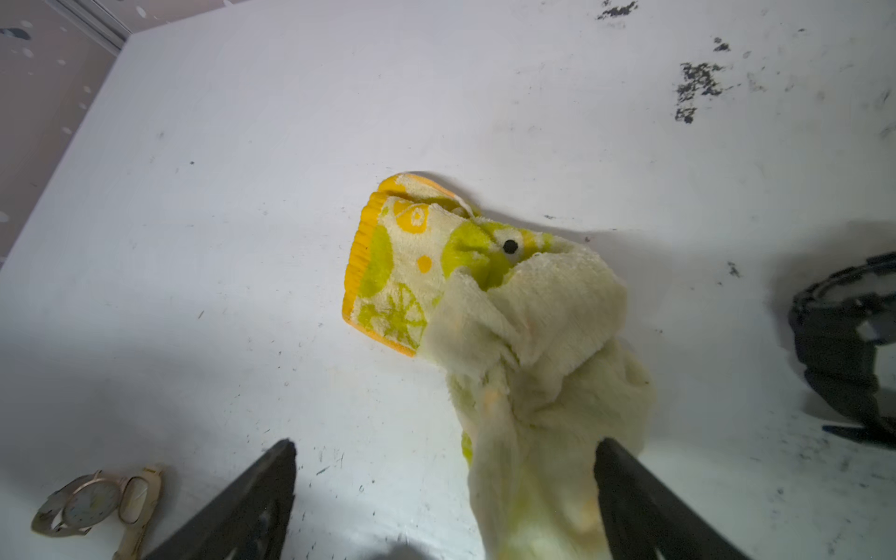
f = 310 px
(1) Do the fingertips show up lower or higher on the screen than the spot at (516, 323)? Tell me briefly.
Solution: In the photo, the fingertips appear lower than the spot at (516, 323).
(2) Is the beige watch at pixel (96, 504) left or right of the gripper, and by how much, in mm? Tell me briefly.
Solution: 282 millimeters left, more or less.
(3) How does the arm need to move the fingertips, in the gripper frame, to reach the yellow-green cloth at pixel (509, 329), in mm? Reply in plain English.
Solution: 28 millimeters right, 5 millimeters up and 55 millimeters forward in the hand's frame.
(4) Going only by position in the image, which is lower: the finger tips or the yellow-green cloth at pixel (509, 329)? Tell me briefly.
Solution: The finger tips are lower in the image.
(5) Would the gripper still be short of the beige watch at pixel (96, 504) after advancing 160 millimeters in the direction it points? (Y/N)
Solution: N.
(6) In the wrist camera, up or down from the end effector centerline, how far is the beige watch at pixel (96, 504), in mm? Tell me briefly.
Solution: Around 177 millimeters down, I think.
